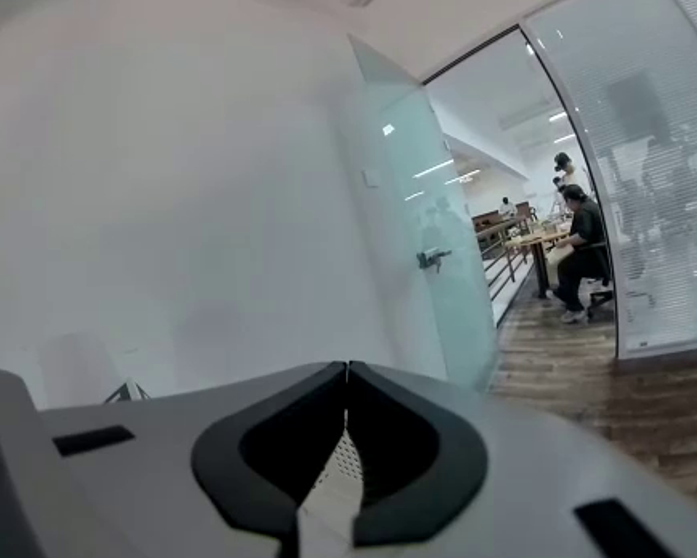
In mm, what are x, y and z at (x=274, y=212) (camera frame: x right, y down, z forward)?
(-252, -222, 779)

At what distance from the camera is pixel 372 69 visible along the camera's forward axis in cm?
107.8

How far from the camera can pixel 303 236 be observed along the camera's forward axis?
842 millimetres

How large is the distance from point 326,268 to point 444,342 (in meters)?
0.661

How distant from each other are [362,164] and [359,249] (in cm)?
43.0

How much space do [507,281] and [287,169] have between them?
332.3 cm

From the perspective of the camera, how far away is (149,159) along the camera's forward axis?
0.530 meters

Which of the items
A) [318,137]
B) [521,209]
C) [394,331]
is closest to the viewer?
[318,137]

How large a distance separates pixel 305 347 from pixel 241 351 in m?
0.211

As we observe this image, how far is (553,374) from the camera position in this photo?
1.311 metres

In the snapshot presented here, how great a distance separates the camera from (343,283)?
929mm

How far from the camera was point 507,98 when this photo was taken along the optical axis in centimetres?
179.2

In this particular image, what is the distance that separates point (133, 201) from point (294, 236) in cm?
50.3

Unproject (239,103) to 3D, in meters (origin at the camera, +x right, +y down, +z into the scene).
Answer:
(-0.410, -0.632, 0.706)

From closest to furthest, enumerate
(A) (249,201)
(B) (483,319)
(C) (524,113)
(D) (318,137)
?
(A) (249,201), (D) (318,137), (B) (483,319), (C) (524,113)

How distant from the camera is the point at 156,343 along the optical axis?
53.1cm

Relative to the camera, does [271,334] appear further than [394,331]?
No

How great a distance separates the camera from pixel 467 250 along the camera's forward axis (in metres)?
1.451

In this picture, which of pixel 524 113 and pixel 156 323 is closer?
pixel 156 323

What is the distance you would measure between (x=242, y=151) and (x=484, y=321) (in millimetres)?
1657

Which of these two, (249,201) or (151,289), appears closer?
(151,289)

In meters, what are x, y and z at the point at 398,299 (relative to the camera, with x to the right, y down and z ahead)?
(0.230, 0.095, 1.112)

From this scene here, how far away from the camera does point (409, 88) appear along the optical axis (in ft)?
4.466
